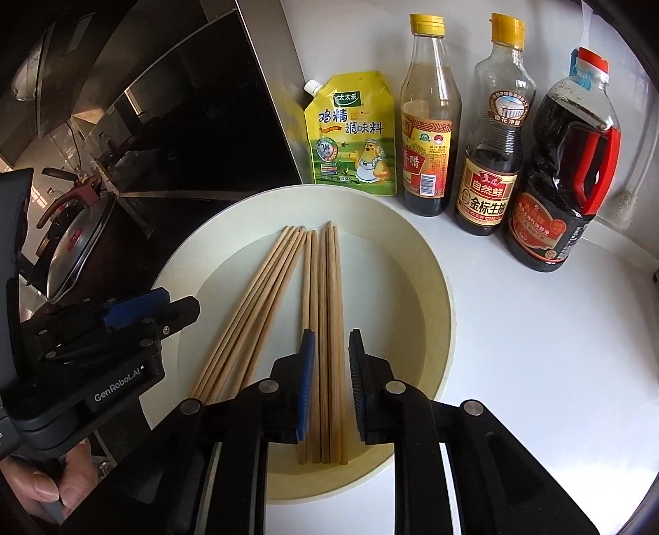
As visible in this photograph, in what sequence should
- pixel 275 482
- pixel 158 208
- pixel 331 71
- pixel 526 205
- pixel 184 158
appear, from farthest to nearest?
pixel 158 208
pixel 184 158
pixel 331 71
pixel 526 205
pixel 275 482

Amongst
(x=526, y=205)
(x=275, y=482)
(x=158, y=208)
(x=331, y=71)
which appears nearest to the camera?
(x=275, y=482)

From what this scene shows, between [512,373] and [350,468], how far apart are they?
0.172 m

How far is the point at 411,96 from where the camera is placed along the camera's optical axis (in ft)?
0.621

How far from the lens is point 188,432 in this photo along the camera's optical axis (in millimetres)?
54

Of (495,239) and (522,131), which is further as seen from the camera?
(495,239)

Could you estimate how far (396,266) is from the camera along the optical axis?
24.6cm

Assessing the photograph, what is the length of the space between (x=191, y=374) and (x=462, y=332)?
0.915 ft

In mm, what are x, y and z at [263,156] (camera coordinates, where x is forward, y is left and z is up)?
(312, 94, 172)

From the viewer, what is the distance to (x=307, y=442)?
0.174 metres

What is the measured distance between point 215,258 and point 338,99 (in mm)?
257

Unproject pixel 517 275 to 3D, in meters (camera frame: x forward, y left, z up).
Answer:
(0.236, -0.216, 0.006)

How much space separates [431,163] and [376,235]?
0.100 metres

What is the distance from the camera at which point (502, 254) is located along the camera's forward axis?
254 mm

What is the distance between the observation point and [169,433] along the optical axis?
52 millimetres

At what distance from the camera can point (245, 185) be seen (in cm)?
38.2

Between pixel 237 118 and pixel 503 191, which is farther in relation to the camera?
pixel 237 118

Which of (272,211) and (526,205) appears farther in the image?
(272,211)

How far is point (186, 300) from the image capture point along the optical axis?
0.482ft

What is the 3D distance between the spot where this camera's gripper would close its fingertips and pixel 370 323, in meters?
0.098

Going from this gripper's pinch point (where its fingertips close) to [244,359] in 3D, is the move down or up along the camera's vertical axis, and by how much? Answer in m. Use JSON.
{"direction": "down", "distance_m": 0.038}

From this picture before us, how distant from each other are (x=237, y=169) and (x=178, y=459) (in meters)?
0.397

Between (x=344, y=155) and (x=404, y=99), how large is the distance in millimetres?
128

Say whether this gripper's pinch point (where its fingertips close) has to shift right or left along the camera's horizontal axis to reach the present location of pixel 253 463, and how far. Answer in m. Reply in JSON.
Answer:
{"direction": "left", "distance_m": 0.020}

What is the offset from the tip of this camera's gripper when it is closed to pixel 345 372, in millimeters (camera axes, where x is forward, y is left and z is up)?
(73, -11, -41)

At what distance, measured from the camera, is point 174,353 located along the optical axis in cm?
23.6

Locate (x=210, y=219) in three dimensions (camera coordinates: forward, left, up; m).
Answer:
(0.260, 0.137, 0.069)
